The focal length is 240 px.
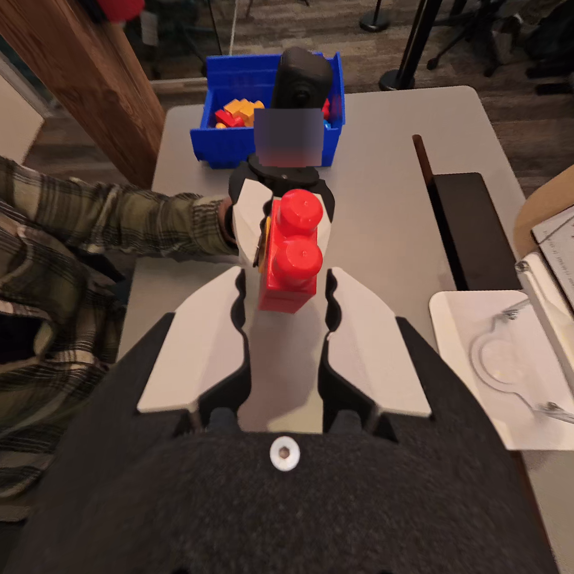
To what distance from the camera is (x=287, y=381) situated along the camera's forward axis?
0.376 metres

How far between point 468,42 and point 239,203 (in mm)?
2814

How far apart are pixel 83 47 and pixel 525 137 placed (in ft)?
7.140

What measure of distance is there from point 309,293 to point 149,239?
333 millimetres

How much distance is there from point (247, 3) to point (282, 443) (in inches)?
135.54

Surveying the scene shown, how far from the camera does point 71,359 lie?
0.380 meters

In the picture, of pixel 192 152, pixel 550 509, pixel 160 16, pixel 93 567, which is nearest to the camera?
pixel 93 567

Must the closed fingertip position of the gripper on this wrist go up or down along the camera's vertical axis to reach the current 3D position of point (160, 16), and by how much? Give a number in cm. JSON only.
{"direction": "up", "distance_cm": 200.4}

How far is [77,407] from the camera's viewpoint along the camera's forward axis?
0.396 metres

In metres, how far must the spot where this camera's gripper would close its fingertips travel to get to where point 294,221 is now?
0.030

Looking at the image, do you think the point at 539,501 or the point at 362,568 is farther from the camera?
the point at 539,501

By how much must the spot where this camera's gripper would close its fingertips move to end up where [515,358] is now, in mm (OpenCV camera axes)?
(342, 116, 216)

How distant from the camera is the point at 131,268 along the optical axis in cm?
130.4

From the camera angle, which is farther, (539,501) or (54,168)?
(54,168)

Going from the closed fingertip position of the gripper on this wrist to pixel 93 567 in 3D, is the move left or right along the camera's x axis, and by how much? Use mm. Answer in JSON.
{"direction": "left", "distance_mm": 29}

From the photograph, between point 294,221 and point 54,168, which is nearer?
point 294,221

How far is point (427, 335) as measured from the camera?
1.276 ft

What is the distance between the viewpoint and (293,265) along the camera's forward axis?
0.129 m

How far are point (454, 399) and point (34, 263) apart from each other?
48.4 centimetres

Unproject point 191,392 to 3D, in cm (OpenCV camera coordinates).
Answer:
(-2.5, 2.8, 6.4)

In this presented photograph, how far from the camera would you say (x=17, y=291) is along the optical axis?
0.328 meters

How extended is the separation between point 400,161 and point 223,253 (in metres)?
0.439

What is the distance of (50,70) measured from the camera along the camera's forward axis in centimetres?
55.3

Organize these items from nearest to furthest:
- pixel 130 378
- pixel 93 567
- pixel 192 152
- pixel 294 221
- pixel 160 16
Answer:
pixel 93 567 → pixel 130 378 → pixel 294 221 → pixel 192 152 → pixel 160 16

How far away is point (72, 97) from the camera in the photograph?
0.607 meters

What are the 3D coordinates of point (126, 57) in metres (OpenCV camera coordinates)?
(-0.413, -0.593, 0.621)

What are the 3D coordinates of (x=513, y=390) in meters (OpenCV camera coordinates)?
(0.326, 0.150, 0.347)
